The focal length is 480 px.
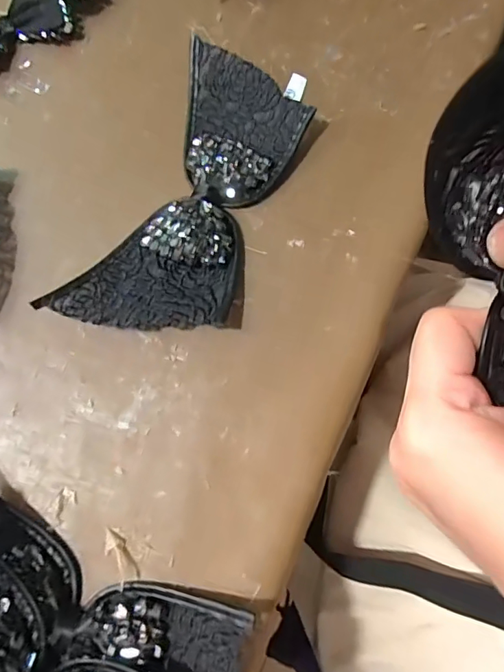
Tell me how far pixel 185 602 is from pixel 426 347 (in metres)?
0.179

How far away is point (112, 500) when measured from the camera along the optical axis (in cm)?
26.9

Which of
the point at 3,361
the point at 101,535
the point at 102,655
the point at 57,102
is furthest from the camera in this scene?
the point at 57,102

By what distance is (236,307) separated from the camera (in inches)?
11.54

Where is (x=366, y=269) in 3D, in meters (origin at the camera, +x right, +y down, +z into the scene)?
(0.072, -0.042, 0.293)

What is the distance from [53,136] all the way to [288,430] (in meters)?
0.251

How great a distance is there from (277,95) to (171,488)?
0.828 ft

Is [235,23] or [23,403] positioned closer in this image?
[23,403]

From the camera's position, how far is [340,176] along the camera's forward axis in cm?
30.9

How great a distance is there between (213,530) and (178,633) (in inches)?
1.90

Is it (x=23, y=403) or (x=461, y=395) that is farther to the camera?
(x=23, y=403)

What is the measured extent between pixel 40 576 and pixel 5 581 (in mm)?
15

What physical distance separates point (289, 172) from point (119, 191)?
112mm

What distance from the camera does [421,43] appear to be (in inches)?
13.15

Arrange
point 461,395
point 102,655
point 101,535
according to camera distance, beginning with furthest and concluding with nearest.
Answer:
1. point 101,535
2. point 102,655
3. point 461,395

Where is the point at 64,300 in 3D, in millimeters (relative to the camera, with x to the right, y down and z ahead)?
(-107, -21, 281)

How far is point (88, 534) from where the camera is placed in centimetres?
26.6

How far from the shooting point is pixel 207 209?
0.289m

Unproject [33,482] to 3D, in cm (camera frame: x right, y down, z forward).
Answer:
(-11.8, 7.8, 27.3)

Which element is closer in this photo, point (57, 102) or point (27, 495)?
point (27, 495)

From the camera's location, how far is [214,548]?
0.262m

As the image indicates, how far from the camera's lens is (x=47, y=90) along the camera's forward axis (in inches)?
13.24

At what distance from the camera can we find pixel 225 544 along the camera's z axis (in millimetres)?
262
